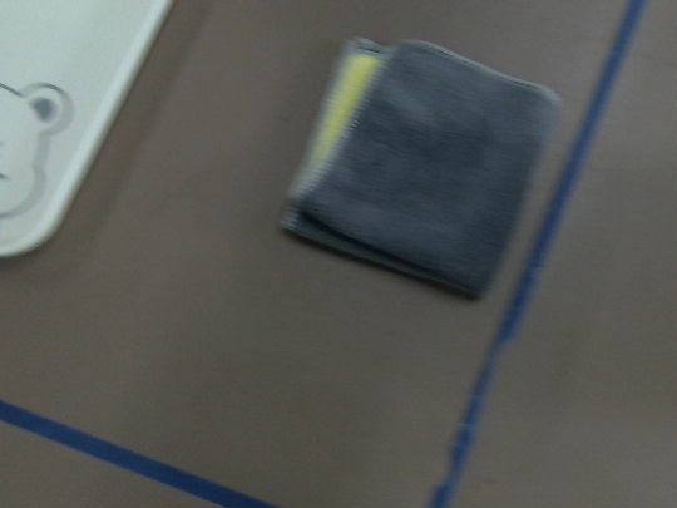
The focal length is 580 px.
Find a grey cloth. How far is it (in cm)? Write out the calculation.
Location: (421, 164)
Edges: (381, 266), (460, 56)
Size in the image = sqrt((460 - 381)^2 + (266 - 56)^2) = 224 px
Actual size ≈ 13.2 cm
Distance from the camera = focal length * actual size / size in the image = 580 * 13.2 / 224 = 34.2 cm
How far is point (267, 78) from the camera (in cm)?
34.0
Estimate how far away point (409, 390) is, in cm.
31.8
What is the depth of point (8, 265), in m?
0.320
